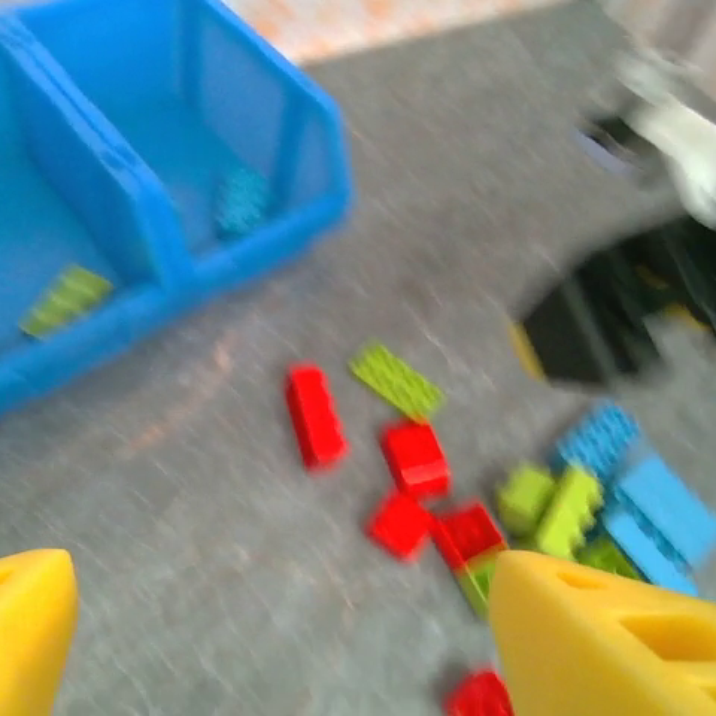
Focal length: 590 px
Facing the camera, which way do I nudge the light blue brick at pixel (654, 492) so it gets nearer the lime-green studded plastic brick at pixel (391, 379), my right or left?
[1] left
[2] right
2

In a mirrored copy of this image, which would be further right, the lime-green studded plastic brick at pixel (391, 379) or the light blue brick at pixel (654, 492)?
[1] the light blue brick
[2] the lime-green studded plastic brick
2

